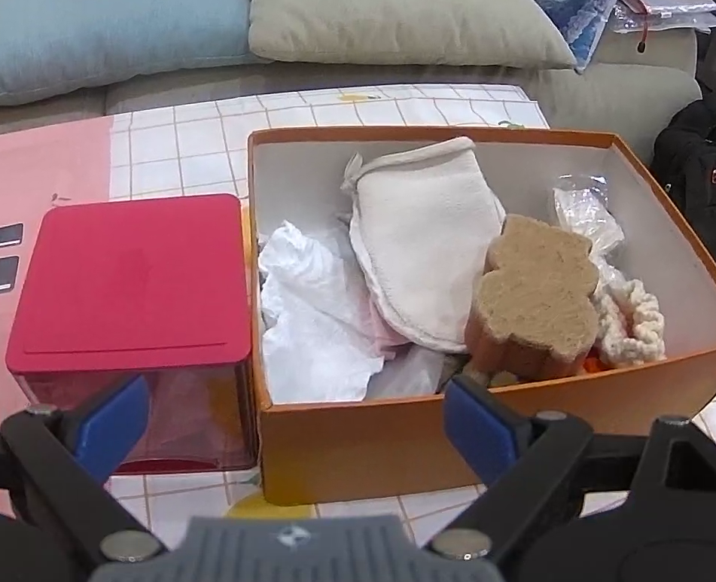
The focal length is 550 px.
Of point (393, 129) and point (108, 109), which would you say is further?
point (108, 109)

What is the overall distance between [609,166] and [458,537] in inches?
17.20

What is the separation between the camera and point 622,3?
2.648ft

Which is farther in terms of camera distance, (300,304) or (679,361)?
(300,304)

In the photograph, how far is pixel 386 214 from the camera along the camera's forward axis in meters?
0.373

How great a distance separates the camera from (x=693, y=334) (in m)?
0.343

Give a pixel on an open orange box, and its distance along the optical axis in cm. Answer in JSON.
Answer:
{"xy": [676, 360], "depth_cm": 27.1}

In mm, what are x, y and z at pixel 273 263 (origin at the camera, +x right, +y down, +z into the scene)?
(-55, -18, 367)

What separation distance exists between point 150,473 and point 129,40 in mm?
505

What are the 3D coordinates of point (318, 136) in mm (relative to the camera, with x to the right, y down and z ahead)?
(-26, -105, 378)

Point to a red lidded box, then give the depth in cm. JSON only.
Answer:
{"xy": [134, 284], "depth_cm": 26.7}

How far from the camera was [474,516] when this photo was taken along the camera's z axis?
67mm

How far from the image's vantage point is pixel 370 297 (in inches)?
14.90

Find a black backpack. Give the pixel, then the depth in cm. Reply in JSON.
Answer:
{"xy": [706, 172], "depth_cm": 79.0}

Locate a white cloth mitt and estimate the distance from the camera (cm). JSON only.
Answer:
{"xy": [420, 224], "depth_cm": 37.6}

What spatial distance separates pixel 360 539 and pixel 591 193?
1.474 ft

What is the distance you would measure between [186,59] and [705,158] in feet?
2.646

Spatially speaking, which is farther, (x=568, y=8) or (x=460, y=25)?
(x=568, y=8)

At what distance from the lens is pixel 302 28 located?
2.005ft

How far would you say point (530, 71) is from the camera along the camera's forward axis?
767 millimetres

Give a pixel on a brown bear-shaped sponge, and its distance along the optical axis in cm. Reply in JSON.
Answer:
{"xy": [533, 300], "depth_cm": 32.0}

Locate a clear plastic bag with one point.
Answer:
(582, 205)

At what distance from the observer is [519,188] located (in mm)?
442
